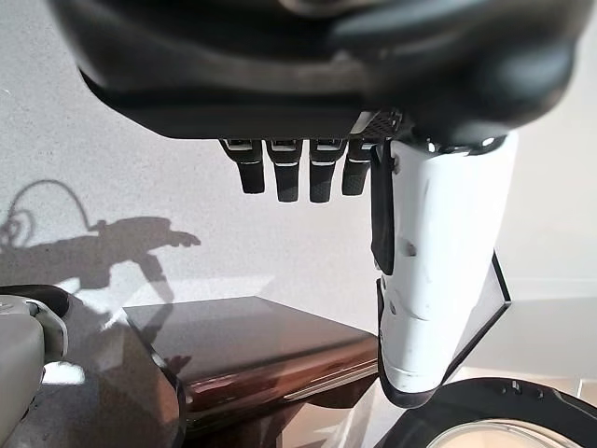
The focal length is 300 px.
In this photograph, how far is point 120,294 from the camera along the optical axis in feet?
1.768

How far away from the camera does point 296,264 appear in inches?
31.06

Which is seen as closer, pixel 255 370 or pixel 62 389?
pixel 255 370

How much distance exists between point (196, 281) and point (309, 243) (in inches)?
12.57

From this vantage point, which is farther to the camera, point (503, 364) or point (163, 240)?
point (503, 364)

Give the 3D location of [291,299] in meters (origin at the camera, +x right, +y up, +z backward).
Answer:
(-0.037, -0.202, -0.759)

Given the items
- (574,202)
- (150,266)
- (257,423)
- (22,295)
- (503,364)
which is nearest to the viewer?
(257,423)

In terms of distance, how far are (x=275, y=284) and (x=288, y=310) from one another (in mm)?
198

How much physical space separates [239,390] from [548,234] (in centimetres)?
172.4

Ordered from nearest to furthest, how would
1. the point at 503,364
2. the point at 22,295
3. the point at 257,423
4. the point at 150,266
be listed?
1. the point at 257,423
2. the point at 22,295
3. the point at 150,266
4. the point at 503,364

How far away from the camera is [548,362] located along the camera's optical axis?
99.2 cm

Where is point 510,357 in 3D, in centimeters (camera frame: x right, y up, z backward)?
(73.7, -49.6, -108.1)

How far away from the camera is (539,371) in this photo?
3.137 feet

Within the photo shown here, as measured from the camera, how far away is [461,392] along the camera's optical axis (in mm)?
519

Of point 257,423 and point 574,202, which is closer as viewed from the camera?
point 257,423

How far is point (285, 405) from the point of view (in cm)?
30.3

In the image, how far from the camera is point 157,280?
582mm

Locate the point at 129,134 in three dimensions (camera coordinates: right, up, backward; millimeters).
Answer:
(-359, 171, -611)

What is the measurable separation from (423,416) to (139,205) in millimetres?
654

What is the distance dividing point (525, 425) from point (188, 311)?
54.4cm

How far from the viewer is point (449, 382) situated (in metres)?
1.004

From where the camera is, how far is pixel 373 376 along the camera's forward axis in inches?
15.67

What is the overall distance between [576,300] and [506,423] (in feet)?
4.631
